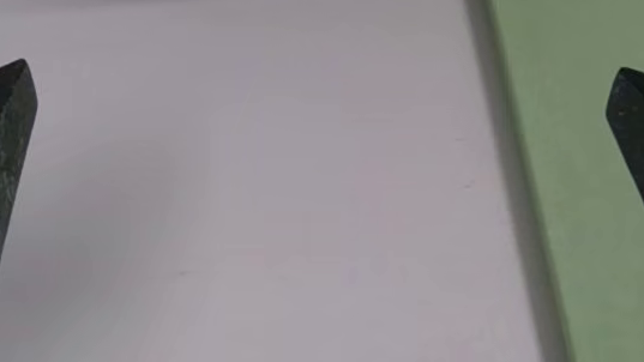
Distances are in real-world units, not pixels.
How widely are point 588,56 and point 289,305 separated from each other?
0.17m

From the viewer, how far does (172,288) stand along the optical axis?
0.31 m

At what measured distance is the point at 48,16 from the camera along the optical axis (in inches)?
13.49

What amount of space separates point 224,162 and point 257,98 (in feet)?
0.10

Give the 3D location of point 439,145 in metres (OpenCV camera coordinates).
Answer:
(0.050, -0.016, 0.335)

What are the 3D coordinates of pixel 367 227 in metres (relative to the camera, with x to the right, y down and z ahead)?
(0.018, 0.018, 0.324)

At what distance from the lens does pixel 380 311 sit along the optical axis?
31.6 centimetres

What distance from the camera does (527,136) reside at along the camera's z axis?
330mm

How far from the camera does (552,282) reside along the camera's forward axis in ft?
1.04

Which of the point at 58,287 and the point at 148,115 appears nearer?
the point at 58,287

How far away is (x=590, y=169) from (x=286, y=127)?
129mm

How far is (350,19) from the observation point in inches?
13.74

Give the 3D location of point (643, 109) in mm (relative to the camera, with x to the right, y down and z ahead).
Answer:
(47, -11, 116)

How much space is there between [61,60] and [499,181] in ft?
0.65

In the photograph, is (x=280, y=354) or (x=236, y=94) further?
(x=236, y=94)

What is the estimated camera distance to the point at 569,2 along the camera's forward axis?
1.164 ft

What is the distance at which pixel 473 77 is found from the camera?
1.131ft

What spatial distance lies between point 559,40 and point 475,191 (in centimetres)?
8.1

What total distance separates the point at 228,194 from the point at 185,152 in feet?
0.09

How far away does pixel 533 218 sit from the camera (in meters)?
0.33

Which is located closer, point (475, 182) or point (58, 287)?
point (58, 287)
